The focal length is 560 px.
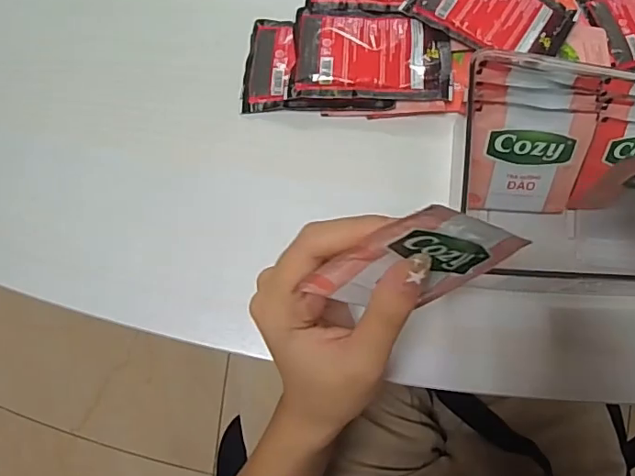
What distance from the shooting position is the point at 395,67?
0.322 m

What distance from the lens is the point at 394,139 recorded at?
1.068 feet

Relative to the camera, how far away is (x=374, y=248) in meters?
0.205

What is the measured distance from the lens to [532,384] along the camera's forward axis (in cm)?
28.3

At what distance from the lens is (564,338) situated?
293mm

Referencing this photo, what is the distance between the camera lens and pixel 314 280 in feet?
0.731

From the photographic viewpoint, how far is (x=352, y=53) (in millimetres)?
323

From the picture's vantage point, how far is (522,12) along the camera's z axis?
315 mm

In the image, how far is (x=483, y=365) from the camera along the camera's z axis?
0.954 ft
